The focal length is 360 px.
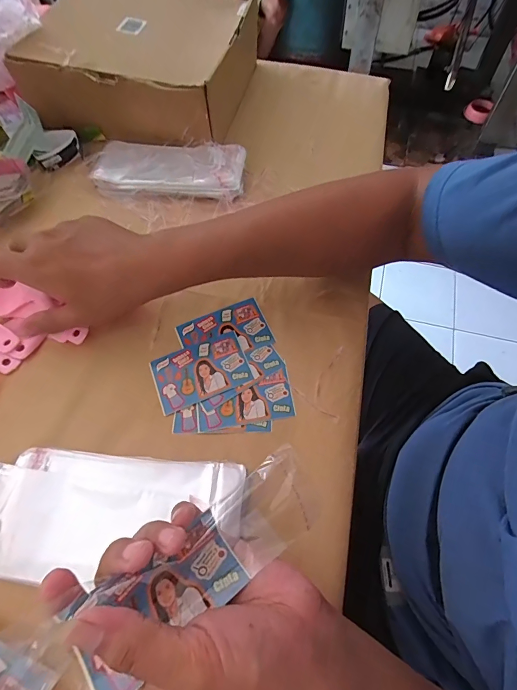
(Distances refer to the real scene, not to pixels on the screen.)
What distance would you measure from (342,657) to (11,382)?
1.163 feet

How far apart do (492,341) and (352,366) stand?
48.92 inches

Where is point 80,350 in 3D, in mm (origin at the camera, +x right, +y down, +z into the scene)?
(-177, 5, 381)

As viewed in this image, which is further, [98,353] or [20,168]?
[20,168]

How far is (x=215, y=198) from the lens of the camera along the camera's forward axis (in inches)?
18.27

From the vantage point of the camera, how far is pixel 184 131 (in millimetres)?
485

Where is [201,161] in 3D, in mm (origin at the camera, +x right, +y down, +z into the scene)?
(-73, -242, 475)

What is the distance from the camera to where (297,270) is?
0.356 m

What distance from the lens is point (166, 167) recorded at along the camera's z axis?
0.482m

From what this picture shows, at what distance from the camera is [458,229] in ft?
0.885

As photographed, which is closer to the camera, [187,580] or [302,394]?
[187,580]

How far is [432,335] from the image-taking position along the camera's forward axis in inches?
55.89

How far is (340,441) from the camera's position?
0.324m

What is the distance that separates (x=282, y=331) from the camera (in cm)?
38.3

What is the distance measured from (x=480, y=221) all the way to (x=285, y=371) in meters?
0.211

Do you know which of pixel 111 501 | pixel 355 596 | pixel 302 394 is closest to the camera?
pixel 111 501

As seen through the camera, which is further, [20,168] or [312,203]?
[20,168]

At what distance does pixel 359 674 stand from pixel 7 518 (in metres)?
0.270

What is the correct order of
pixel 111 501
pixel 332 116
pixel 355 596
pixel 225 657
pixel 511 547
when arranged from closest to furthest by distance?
pixel 225 657
pixel 511 547
pixel 111 501
pixel 355 596
pixel 332 116

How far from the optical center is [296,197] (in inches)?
12.70

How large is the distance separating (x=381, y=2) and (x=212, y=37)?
1537 millimetres

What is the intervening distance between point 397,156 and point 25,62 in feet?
6.018

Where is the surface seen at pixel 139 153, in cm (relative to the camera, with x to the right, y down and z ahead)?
(-16.0, -26.3, 49.9)
